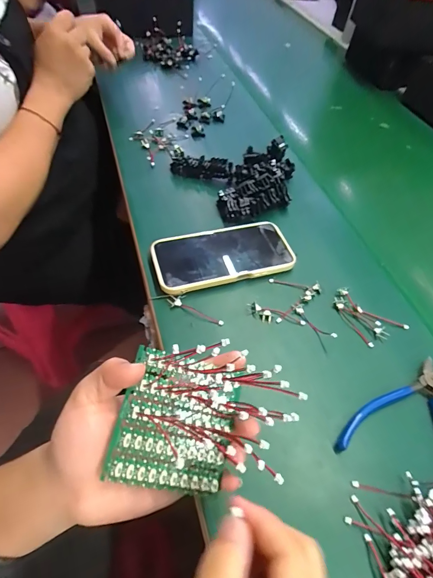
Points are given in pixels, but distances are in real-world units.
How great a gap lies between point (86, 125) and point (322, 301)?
1.658 feet

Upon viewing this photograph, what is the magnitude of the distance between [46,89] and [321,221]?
47.2 cm

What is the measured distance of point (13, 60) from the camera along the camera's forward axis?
1.437 ft

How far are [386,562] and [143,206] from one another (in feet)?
1.75

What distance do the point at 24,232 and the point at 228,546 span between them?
0.54m

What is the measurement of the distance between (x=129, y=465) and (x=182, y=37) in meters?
0.96

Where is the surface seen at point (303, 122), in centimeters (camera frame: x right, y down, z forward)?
(29.9, -56.9, 116.2)

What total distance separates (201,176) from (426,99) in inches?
24.76

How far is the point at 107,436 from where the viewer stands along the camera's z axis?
226mm

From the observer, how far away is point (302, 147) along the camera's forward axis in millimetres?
680

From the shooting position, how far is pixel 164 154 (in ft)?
1.79

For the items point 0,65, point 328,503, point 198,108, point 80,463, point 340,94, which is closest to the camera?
point 80,463

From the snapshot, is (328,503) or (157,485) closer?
(157,485)

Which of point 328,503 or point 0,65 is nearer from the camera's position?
point 328,503

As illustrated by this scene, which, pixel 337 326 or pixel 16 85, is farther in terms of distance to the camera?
pixel 16 85

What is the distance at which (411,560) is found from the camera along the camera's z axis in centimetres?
24.2

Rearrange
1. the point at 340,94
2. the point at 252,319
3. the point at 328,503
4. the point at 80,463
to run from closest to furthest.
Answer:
the point at 80,463
the point at 328,503
the point at 252,319
the point at 340,94

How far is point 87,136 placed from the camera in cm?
60.3

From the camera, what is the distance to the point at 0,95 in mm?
441

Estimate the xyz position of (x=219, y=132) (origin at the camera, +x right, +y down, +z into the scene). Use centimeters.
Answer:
(0.6, -29.9, 64.8)

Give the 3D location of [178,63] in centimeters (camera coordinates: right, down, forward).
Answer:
(-8.9, -52.6, 79.0)

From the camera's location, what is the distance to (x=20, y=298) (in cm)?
64.0

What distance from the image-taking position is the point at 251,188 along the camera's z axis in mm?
486
